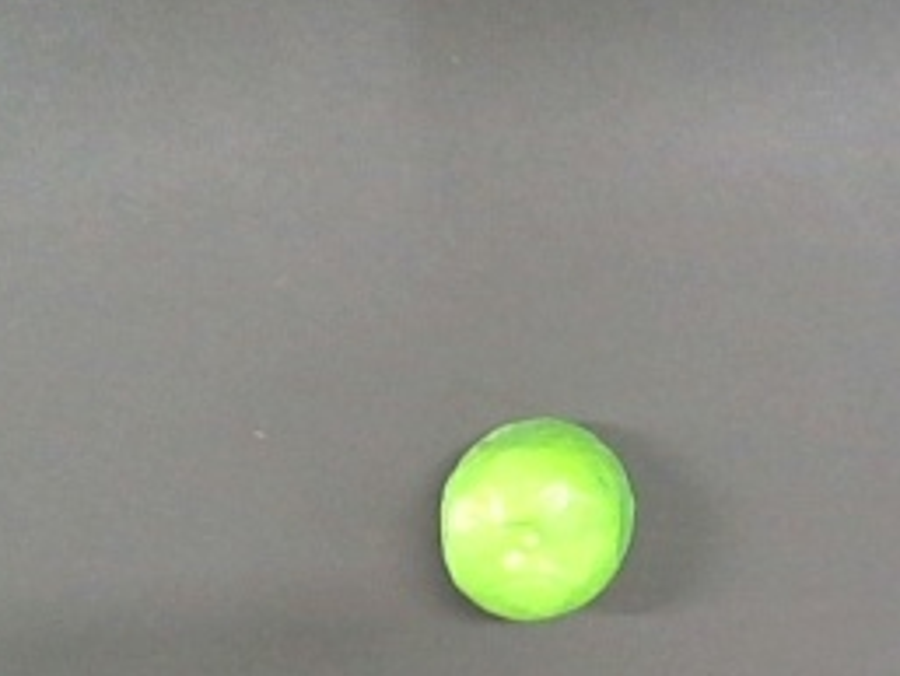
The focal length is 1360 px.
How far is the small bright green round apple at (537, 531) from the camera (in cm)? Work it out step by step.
Real span ≈ 7.5 cm
Endpoints: (537, 418), (537, 618)
Span in the image = 618 - 418 = 200 px
Depth = focal length * real span / span in the image = 1360 * 7.5 / 200 = 51.0 cm
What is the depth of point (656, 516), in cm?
57.3
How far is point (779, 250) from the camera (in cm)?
55.2
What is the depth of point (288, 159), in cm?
55.2
